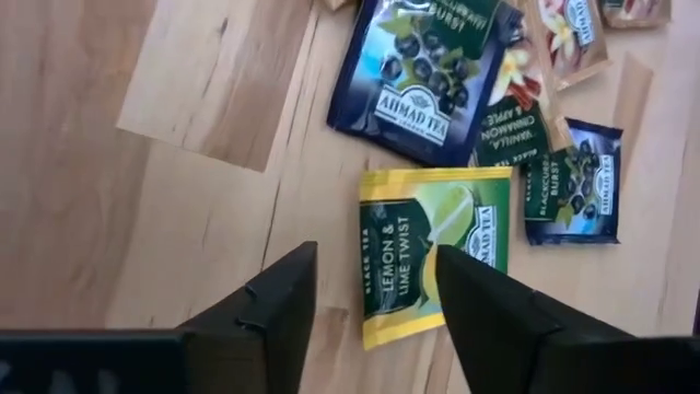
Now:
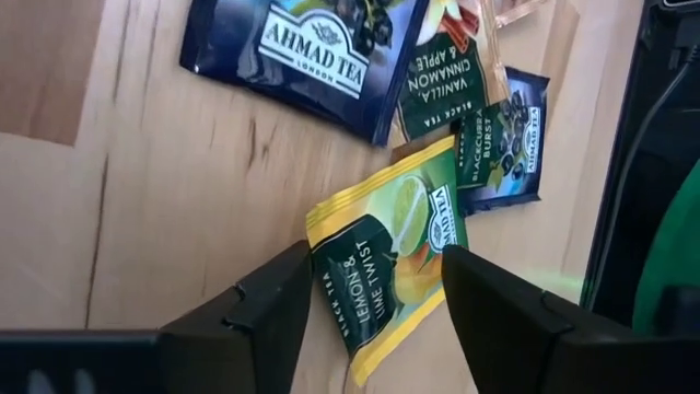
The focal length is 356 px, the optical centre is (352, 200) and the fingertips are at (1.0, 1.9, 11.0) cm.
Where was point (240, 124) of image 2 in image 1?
[359, 161]
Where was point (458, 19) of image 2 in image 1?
[522, 85]
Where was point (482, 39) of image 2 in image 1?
[544, 100]
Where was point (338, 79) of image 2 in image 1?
[428, 132]
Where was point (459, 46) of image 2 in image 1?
[524, 106]
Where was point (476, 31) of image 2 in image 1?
[538, 93]
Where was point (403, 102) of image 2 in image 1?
[477, 148]
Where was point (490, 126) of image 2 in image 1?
[557, 168]
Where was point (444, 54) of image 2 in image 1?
[511, 112]
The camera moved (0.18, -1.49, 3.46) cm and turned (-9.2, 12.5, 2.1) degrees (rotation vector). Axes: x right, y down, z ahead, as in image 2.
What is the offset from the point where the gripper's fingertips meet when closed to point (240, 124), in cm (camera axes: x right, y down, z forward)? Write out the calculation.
Match in image 1: (359, 161)
Lens distortion: small
Corrected for the turn = (359, 161) rotated by (9.2, -12.5, -2.1) degrees = (277, 101)
Parallax in x = 277 - 240 = 37 px
Pixels from centre = 277 - 352 = -75 px
Depth = (focal length × move right - pixels from centre × move ahead) / parallax = (356 × 0.18 - (-75) × 3.46) / 37 = (64.08 - (-259.5)) / 37 = 323.58 / 37 = 8.7 cm
Right of the camera = (x - centre x) × depth / focal length = (240 - 352) × 8.7 / 356 = -2.7 cm
Down from the camera = (y - centre y) × depth / focal length = (124 - 200) × 8.7 / 356 = -1.9 cm
From the fingertips = (right, down, depth) - fingertips = (-2.7, -1.9, 8.7) - (1.0, 1.9, 11.0) = (-3.7, -3.8, -2.3) cm
Between the fingers? no
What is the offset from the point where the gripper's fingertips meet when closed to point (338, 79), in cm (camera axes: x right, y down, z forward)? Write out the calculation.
Match in image 1: (428, 132)
Lens distortion: small
Corrected for the turn = (428, 132) rotated by (9.2, -12.5, -2.1) degrees = (347, 71)
Parallax in x = 347 - 338 = 9 px, too small to triangulate
Estimated depth ≈ 10.2 cm
Right of the camera = (x - centre x) × depth / focal length = (338 - 352) × 10.2 / 356 = -0.4 cm
Down from the camera = (y - centre y) × depth / focal length = (79 - 200) × 10.2 / 356 = -3.5 cm
From the fingertips = (right, down, depth) - fingertips = (-0.4, -3.5, 10.2) - (1.0, 1.9, 11.0) = (-1.4, -5.4, -0.8) cm
Between the fingers? no
